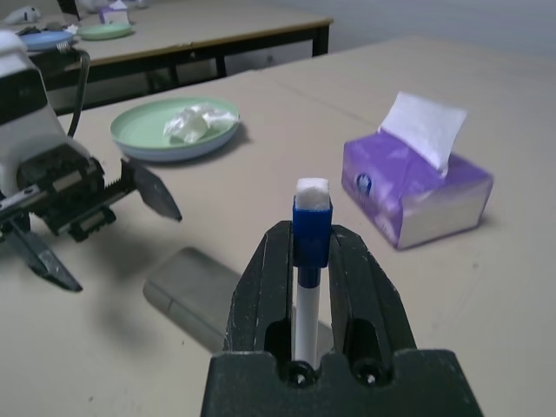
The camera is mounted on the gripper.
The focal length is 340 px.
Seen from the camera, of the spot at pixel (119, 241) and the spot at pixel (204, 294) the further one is the spot at pixel (119, 241).
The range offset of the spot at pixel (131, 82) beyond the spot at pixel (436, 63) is 522 mm.
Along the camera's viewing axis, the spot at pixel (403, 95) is 378 mm out.
